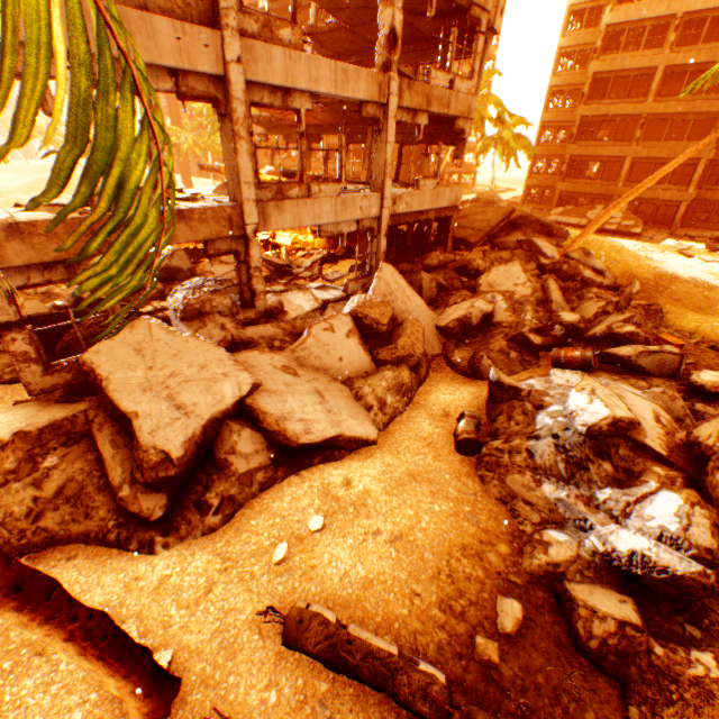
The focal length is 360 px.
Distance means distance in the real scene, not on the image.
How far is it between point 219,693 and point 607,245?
1117 inches

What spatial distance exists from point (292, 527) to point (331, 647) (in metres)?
2.31

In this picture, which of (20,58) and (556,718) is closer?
(556,718)

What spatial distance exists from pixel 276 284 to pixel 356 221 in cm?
366

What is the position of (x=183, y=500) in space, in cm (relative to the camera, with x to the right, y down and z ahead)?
(-291, 233, 595)

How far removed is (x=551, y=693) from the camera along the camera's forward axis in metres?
4.27

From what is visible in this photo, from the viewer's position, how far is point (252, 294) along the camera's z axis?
943cm

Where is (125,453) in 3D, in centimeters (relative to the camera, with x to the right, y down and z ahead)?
(-385, 154, 591)

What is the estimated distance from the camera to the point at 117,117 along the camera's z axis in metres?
1.25

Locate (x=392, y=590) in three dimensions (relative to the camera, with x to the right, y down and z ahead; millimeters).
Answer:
(449, 3126, 4867)

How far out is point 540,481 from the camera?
250 inches

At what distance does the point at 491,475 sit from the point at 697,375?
5.35 metres

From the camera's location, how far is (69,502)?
19.2ft

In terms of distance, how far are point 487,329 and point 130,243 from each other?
10886 mm

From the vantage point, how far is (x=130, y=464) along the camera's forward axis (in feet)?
18.9

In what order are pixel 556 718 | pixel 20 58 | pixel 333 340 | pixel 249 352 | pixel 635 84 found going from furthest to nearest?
pixel 635 84 → pixel 333 340 → pixel 249 352 → pixel 20 58 → pixel 556 718

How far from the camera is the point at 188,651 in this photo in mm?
4438

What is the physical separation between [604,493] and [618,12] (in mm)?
39820

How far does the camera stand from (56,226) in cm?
135

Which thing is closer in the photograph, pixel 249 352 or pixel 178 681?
pixel 178 681

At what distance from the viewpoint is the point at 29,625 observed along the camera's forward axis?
113 inches

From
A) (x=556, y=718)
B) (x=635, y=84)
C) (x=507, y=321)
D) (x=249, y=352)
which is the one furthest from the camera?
(x=635, y=84)

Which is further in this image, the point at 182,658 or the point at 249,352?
the point at 249,352
